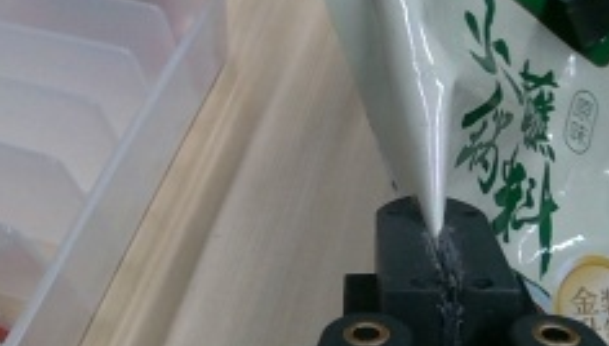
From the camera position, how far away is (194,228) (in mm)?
240

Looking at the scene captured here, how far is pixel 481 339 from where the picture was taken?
0.251ft

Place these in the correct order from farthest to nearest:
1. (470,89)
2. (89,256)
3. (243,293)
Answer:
(243,293) > (89,256) > (470,89)

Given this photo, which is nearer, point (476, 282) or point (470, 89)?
point (476, 282)

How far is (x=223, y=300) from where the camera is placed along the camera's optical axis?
0.220 metres

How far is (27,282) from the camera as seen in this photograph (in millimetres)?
180

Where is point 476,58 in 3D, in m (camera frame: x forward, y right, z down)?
(0.130, 0.040, -0.027)

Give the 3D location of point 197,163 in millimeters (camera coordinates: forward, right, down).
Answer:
(260, -47, -4)

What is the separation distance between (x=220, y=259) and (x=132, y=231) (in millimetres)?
37

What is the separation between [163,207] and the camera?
247 millimetres

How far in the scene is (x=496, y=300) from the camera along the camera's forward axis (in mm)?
76

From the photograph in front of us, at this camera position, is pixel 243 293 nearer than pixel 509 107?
No

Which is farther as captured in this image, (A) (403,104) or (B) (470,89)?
(B) (470,89)

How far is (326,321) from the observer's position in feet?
0.698

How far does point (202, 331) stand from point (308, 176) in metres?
0.081

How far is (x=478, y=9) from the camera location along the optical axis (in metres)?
0.137

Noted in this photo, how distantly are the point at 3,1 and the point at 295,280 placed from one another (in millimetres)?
168

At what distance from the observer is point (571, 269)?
0.443 ft

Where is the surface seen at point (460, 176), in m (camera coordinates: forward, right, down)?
(0.124, 0.035, 0.001)

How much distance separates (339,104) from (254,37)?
0.065 meters

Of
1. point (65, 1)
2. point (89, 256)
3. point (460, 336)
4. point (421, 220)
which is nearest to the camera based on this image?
point (460, 336)

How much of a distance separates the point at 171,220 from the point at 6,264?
75 mm

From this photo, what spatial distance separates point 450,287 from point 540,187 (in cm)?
7.5
